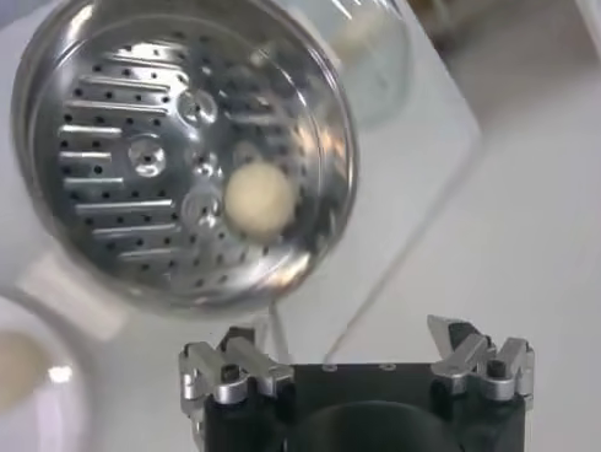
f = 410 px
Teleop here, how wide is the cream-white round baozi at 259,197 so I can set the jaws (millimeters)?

74 mm

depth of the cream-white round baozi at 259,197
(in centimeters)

40.4 cm

